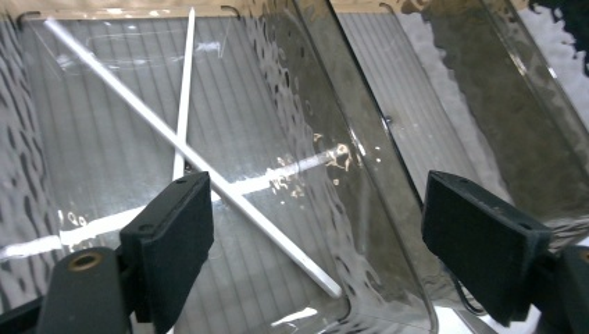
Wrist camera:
Between the spot at pixel <149, 118> and the spot at pixel <346, 54>, which is further from where the shot was taken?
A: the spot at pixel <346, 54> B: the spot at pixel <149, 118>

B

Give me the depth of the white chopsticks @ <184, 149>.
A: 20 cm B: 34 cm

A

What's the 3D distance the white chopsticks @ <184, 149> to the spot at pixel <252, 295>?
A: 7 cm B: 15 cm C: 10 cm

C

Identify whichever of the spot at pixel <229, 299> and the spot at pixel <263, 178> lies farther from the camera.
A: the spot at pixel <229, 299> B: the spot at pixel <263, 178>

B

I want to know how far the spot at pixel <252, 295> is from the camera.
A: 12 cm B: 18 cm

B

How far into the scene is the spot at pixel <270, 146>, counting from the camera?
A: 13 cm B: 22 cm

B

